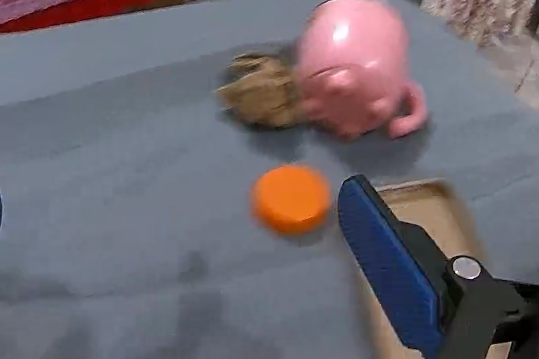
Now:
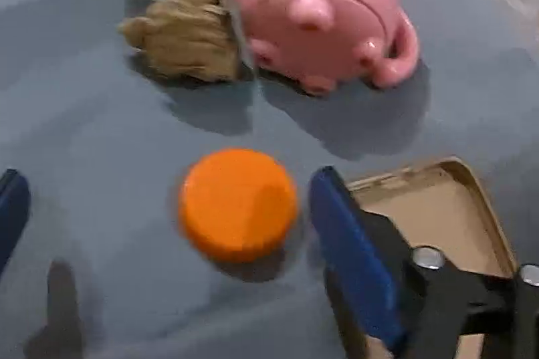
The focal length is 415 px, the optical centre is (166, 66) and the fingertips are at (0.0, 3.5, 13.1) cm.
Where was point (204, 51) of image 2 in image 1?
[274, 106]
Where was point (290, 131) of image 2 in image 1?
[328, 158]
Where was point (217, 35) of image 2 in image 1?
[283, 97]
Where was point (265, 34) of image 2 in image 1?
[312, 97]
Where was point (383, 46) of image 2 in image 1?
[392, 106]
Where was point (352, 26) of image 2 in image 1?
[366, 91]
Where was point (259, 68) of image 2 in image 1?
[310, 119]
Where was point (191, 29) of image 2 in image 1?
[266, 92]
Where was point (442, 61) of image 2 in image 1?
[446, 119]
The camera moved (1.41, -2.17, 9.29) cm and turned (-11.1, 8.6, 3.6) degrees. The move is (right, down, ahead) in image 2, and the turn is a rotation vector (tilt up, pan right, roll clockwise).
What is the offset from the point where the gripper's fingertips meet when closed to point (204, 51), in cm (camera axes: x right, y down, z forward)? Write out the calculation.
In image 1: (274, 106)
Lens distortion: small
Corrected for the turn = (274, 106) rotated by (11.1, -8.6, -3.6) degrees = (209, 20)
Parallax in y = 20 - 51 = -31 px
Pixels from centre = 20 - 66 = -46 px
Depth = (focal length * move down - pixels from centre * move ahead) / parallax = (415 * (-2.17) - (-46) * 9.29) / (-31) = (-900.55 - (-427.34)) / (-31) = -473.21 / (-31) = 15.3 cm
Right of the camera = (x - centre x) * depth / focal length = (204 - 166) * 15.3 / 415 = 1.4 cm
Down from the camera = (y - centre y) * depth / focal length = (51 - 66) * 15.3 / 415 = -0.6 cm
From the fingertips = (right, down, depth) - fingertips = (1.4, -0.6, 15.3) - (0.0, 3.5, 13.1) = (1.4, -4.1, 2.2) cm
Between the fingers? no
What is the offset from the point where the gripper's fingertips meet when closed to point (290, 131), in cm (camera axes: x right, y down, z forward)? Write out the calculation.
In image 1: (328, 158)
Lens distortion: too large to triangulate
Estimated depth ≈ 16.2 cm
Right of the camera ≈ 5.0 cm
Down from the camera ≈ 2.6 cm
From the fingertips = (right, down, depth) - fingertips = (5.0, 2.6, 16.2) - (0.0, 3.5, 13.1) = (5.0, -0.9, 3.1) cm
Between the fingers? no
